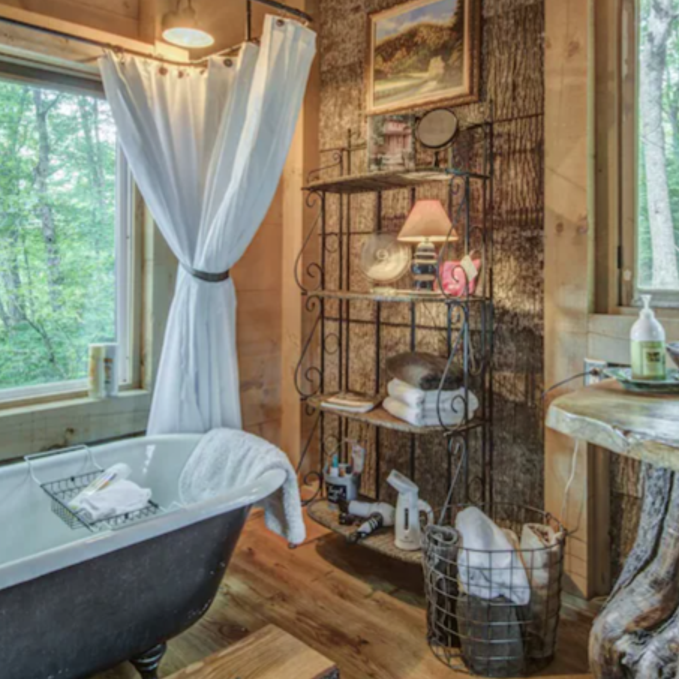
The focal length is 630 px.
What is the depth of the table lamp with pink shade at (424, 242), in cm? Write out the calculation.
Edge pixels: (447, 212), (413, 286)
Real span ~ 29.5 cm
Span in pixels = sqrt((447 - 413)**2 + (286 - 212)**2) = 81 px
Distance from the camera = focal length * real span / span in pixels = 630 * 29.5 / 81 = 229.4 cm
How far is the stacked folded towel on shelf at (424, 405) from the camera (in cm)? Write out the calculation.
Edge pixels: (383, 399), (476, 411)
Real span ~ 33.1 cm
Span in pixels = sqrt((476 - 383)**2 + (411 - 399)**2) = 94 px
Distance from the camera = focal length * real span / span in pixels = 630 * 33.1 / 94 = 221.8 cm
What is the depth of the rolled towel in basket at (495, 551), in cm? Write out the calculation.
Edge pixels: (480, 509), (480, 598)
Real span ~ 25.7 cm
Span in pixels = 598 - 509 = 89 px
Distance from the camera = focal length * real span / span in pixels = 630 * 25.7 / 89 = 181.9 cm
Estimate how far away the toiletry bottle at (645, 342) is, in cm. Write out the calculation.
Edge pixels: (648, 294), (647, 380)
Real span ~ 21.7 cm
Span in pixels = sqrt((648 - 647)**2 + (380 - 294)**2) = 86 px
Distance from the camera = focal length * real span / span in pixels = 630 * 21.7 / 86 = 159.0 cm
